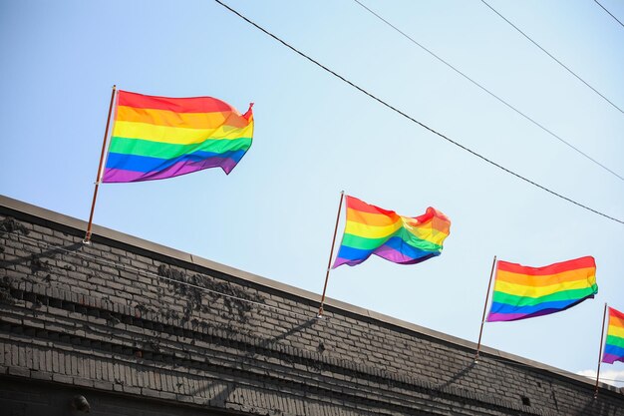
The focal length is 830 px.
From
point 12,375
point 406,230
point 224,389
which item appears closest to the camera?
point 12,375

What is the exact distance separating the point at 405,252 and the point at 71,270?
5835 millimetres

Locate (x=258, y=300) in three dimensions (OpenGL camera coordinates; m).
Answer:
(-0.74, -1.28, -11.51)

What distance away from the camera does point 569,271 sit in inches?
595

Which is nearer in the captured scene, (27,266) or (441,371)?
(27,266)

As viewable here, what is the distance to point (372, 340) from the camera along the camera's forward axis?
12828 mm

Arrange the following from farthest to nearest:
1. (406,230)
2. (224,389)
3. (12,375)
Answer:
(406,230), (224,389), (12,375)

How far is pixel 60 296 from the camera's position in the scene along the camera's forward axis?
928 centimetres

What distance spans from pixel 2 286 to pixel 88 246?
1.31m

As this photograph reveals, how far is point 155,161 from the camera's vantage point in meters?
10.6

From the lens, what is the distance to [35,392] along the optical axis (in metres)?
8.77

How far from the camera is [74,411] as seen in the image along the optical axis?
898cm

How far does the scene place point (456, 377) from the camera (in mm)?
14008

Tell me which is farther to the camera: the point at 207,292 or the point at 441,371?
the point at 441,371

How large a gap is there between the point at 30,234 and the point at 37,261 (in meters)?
0.34

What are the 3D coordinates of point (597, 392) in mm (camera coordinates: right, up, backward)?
(5812, -3753, -16969)

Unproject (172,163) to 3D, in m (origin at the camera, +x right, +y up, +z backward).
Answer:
(-1.80, 0.58, -10.77)

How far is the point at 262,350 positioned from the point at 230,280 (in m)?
1.03

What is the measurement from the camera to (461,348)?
47.5 ft

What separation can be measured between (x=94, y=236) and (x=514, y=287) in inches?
311

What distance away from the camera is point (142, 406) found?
964 centimetres

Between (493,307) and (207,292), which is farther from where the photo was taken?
(493,307)

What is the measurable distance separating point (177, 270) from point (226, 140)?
74.0 inches
